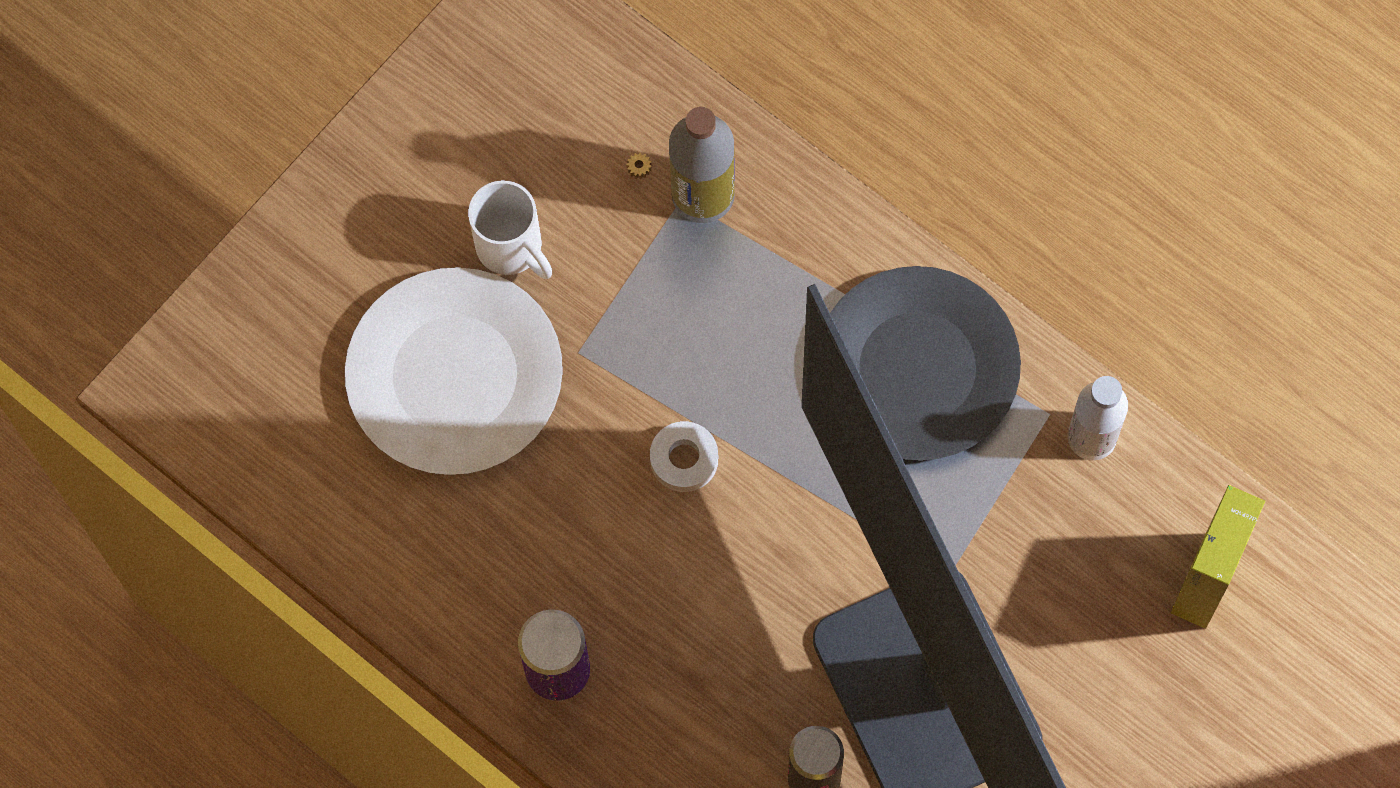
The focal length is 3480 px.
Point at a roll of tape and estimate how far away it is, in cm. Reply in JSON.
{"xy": [684, 437], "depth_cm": 358.3}
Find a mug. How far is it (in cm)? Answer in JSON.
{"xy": [507, 229], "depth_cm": 367.1}
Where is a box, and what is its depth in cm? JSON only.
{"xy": [1218, 556], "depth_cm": 337.2}
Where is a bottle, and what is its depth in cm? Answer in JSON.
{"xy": [1097, 419], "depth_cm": 347.5}
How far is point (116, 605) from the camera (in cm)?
424.3
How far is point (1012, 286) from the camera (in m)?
4.35
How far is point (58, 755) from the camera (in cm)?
418.7
